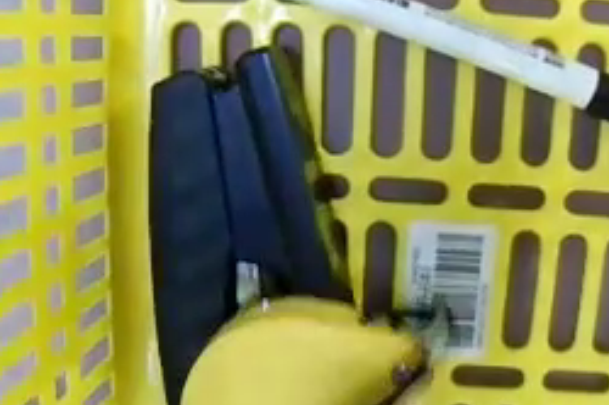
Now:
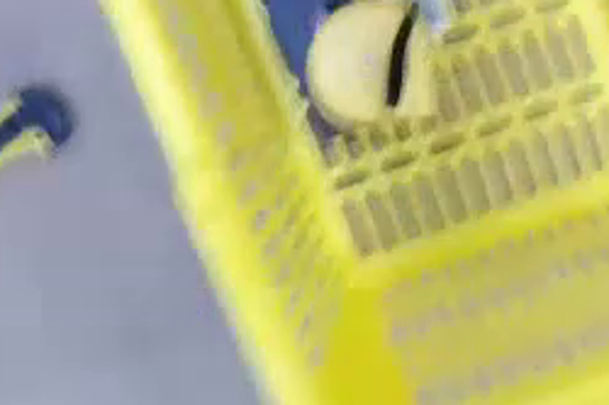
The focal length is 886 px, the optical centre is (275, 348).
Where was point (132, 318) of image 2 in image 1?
out of view
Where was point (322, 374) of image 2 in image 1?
out of view
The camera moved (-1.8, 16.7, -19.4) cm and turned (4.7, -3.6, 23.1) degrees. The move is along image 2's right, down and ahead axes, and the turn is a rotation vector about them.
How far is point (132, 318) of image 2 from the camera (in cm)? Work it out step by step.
Same point in image 1: out of view, so can't triangulate
Estimated depth ~ 50.1 cm
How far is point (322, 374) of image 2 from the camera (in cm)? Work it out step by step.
Same point in image 1: out of view, so can't triangulate
Estimated depth ~ 33.9 cm
